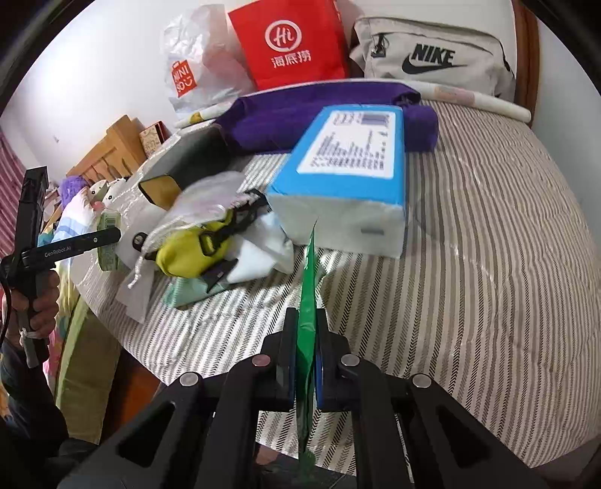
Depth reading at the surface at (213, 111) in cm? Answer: 47.0
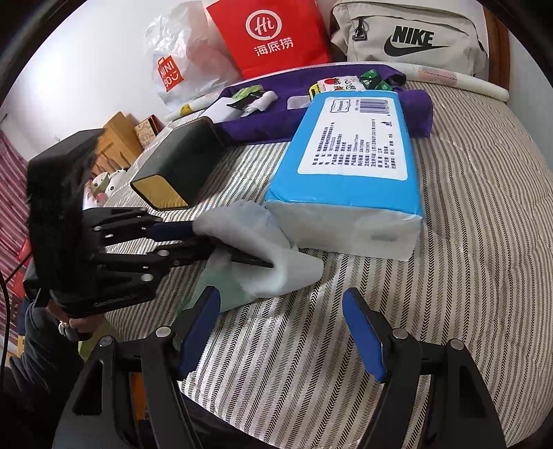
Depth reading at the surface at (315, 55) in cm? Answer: 35.0
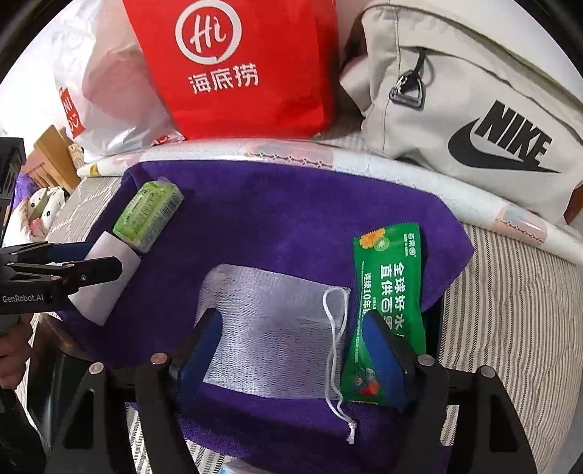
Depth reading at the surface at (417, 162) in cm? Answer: 19.4
